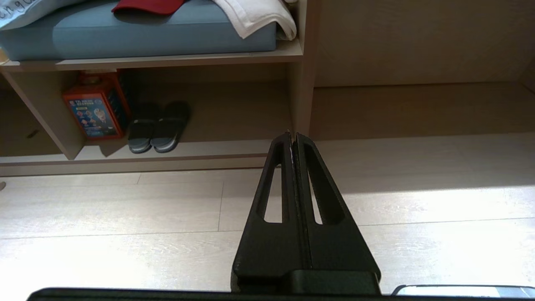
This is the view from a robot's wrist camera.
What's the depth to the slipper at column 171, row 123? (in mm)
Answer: About 1028 mm
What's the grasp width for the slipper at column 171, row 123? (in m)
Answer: About 0.104 m
